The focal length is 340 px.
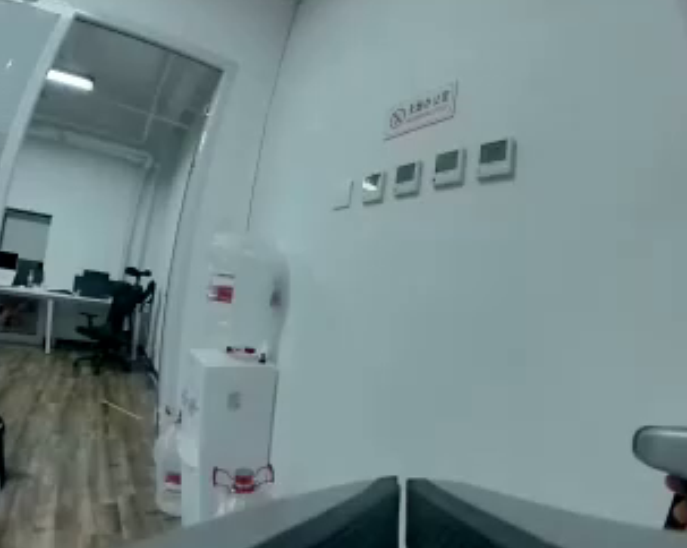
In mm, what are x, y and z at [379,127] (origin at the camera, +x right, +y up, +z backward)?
(106, 465, -1049)

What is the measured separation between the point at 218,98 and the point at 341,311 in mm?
1553

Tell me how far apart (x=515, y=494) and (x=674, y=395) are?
13.19 inches

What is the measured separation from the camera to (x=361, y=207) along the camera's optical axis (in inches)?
40.96

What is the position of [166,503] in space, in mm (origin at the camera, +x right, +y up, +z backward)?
(-868, -1049, -1346)

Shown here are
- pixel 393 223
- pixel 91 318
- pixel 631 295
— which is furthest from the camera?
pixel 91 318

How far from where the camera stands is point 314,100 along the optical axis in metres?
1.473

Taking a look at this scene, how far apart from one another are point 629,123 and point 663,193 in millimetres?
154

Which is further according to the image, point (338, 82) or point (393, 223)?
point (338, 82)

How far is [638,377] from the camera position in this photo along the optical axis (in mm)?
399

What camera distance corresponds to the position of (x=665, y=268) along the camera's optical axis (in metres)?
0.397

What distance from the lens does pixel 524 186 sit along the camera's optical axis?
62.7 cm

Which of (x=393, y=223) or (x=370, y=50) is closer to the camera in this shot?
(x=393, y=223)

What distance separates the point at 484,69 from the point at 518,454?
0.893 metres

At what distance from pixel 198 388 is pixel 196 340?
2.001 feet

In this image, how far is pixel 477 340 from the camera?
25.65 inches

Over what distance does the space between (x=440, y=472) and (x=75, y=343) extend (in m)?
4.757

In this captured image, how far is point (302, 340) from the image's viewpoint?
3.875ft

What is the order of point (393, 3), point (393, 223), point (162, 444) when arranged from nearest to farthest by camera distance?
point (393, 223) → point (393, 3) → point (162, 444)

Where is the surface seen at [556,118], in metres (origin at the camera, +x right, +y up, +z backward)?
(0.420, 0.329, -0.591)

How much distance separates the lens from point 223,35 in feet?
6.014

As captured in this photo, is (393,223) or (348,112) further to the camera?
(348,112)

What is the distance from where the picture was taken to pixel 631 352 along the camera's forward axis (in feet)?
1.364
